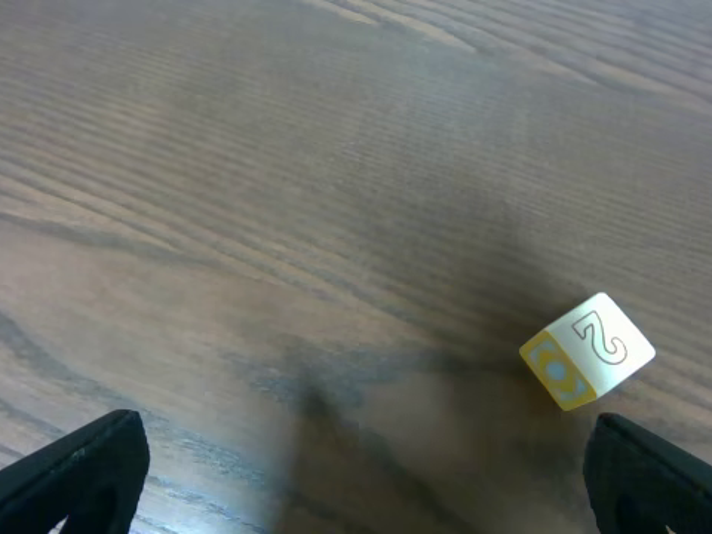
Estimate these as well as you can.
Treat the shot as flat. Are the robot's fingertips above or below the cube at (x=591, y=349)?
below
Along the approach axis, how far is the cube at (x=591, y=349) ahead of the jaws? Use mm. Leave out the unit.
70
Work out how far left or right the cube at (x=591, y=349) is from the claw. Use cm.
8.2 to the right
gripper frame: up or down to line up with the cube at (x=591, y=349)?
down
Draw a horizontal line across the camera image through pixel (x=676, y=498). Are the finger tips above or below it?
above
